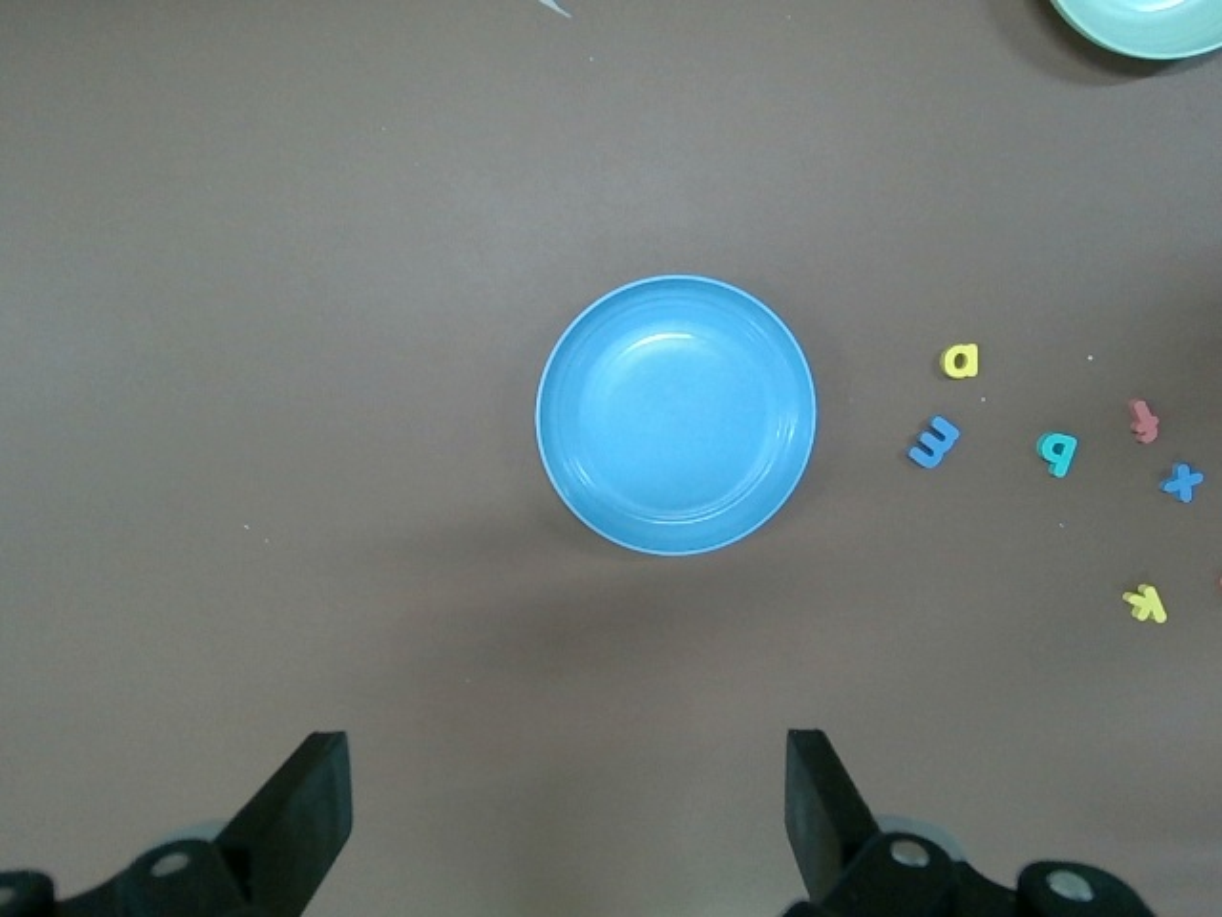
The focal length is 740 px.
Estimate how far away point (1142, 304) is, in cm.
54.1
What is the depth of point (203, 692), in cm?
56.5
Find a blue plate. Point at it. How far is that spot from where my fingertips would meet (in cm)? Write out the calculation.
Where the fingertips would meet: pixel (570, 746), depth ≈ 16.4 cm
Blue plate: pixel (676, 390), depth ≈ 53.4 cm
Ahead = object depth - fingertip depth = 53.4 - 16.4 = 37.0 cm
Right of the fingertips ≈ 5.3 cm
Down from the fingertips ≈ -11.7 cm
Straight-line distance = √(ahead² + right² + down²) = √(37.0² + 5.3² + (-11.7)²) = 39.2 cm
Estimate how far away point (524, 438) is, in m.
0.541
